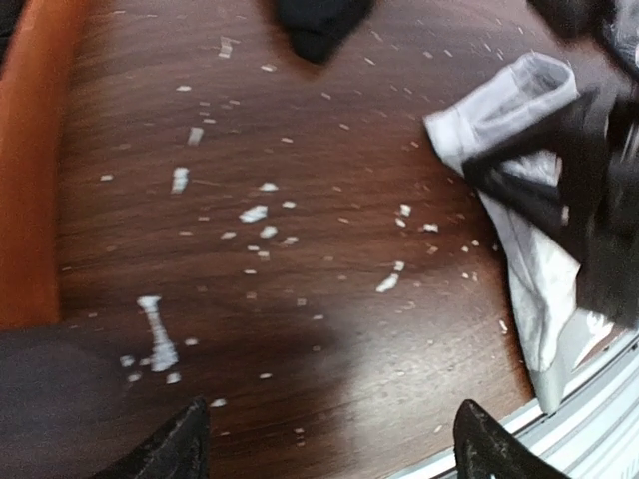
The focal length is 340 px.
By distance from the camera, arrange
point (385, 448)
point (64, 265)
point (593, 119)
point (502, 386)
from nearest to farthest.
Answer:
point (593, 119), point (64, 265), point (385, 448), point (502, 386)

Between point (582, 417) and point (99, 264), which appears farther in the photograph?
point (582, 417)

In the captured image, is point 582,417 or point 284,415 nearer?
point 284,415

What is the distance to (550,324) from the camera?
5.94 inches

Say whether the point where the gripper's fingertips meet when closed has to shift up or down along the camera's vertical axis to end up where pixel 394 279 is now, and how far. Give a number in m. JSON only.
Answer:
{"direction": "up", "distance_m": 0.038}

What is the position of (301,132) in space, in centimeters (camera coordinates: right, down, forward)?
(-1.3, -5.6, 15.5)

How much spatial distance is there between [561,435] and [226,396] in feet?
0.705

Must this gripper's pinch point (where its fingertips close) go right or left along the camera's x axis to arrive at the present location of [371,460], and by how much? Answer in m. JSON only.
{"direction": "right", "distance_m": 0.019}

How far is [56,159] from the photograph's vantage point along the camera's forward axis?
0.400 ft

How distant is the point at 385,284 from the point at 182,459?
0.110 metres

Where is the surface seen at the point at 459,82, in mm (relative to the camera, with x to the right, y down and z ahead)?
(84, -108, 188)

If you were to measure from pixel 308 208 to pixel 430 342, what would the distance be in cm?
8.6

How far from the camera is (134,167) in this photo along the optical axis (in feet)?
0.435

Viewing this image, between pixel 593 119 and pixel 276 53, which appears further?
pixel 276 53

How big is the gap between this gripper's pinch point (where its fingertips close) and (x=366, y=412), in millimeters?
53

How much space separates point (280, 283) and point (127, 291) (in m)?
0.067

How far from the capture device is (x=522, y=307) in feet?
0.525

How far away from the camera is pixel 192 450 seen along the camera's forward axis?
0.079m

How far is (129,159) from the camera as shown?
133 mm

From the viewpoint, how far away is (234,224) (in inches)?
5.51

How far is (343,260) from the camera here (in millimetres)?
149

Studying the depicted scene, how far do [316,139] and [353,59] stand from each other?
6.1cm

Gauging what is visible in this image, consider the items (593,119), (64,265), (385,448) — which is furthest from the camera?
(385,448)

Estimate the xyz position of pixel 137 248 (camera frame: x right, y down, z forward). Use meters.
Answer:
(-0.082, 0.000, 0.128)

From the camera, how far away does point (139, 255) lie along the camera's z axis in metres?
0.128

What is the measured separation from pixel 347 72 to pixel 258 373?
159 mm

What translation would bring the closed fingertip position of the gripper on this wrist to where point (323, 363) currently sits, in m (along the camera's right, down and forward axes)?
(-0.003, -0.003, 0.045)
